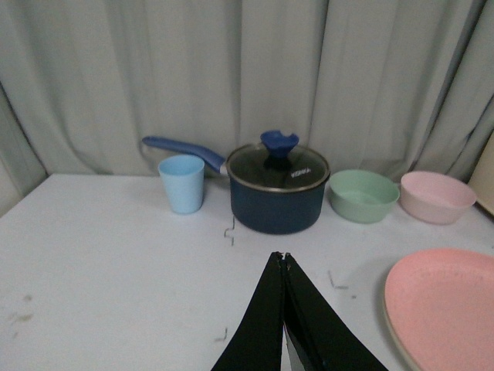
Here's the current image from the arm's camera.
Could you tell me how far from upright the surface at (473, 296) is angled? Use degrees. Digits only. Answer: 89
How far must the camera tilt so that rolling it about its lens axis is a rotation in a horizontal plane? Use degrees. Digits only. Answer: 58
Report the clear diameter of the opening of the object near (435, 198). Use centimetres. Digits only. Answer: 11.0
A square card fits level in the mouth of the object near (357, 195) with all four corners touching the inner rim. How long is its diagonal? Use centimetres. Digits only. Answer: 10.6
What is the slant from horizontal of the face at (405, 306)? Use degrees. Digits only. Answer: 23
